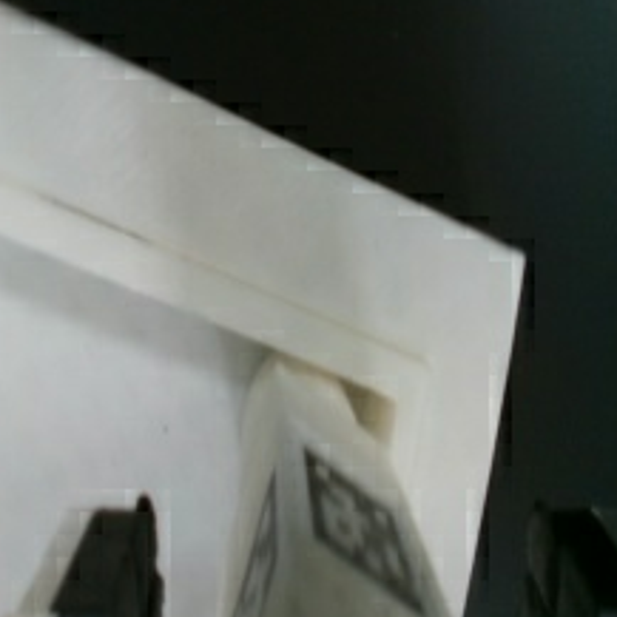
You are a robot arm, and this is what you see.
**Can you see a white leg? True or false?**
True.

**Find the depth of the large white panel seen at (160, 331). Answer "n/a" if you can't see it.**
Approx. 12.6 cm.

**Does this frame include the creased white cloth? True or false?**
False.

